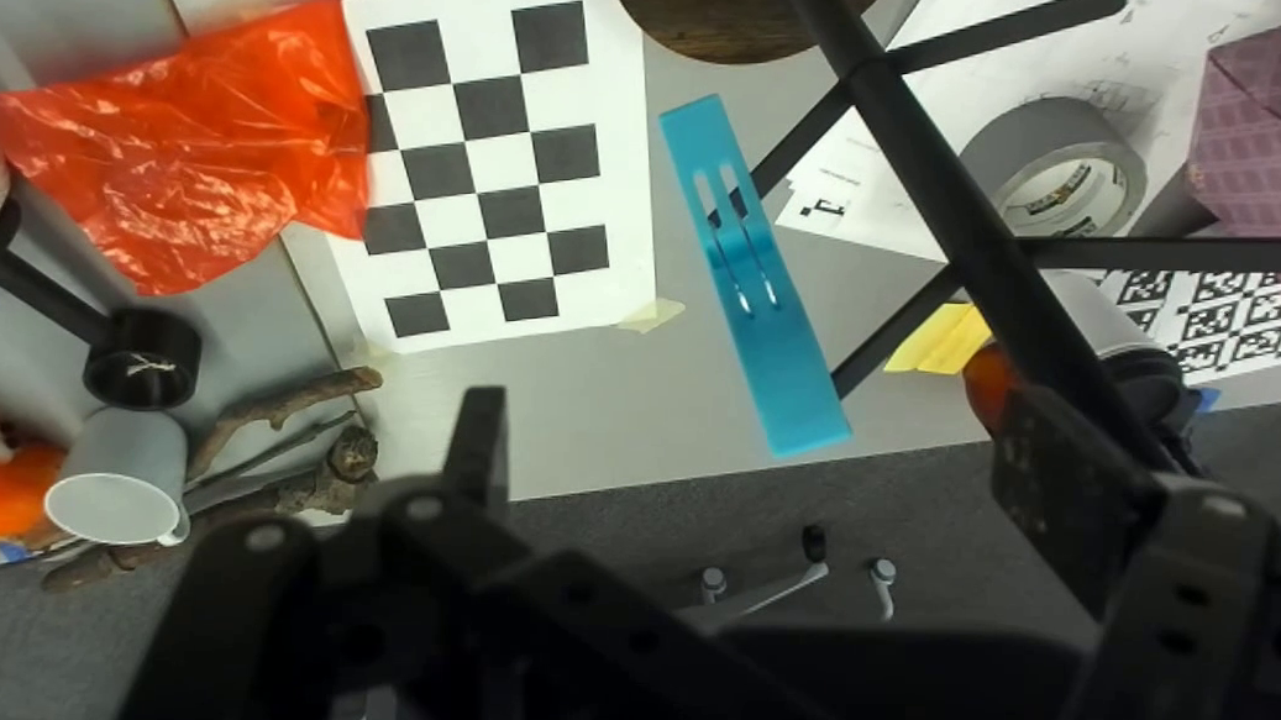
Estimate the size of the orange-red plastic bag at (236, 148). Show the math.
Real size ≈ 18.4 cm
Edges: (58, 203), (365, 109)
Size in the image = √((365 - 58)² + (203 - 109)²) = 321 px
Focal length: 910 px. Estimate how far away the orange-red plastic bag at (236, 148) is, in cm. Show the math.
Depth = focal length · real size / size in the image = 910 · 18.4 / 321 = 52.2 cm
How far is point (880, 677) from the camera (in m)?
0.09
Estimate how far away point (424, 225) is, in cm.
59.4
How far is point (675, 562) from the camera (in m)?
2.18
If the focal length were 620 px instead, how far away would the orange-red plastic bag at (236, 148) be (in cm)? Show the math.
Depth = focal length · real size / size in the image = 620 · 18.4 / 321 = 35.5 cm
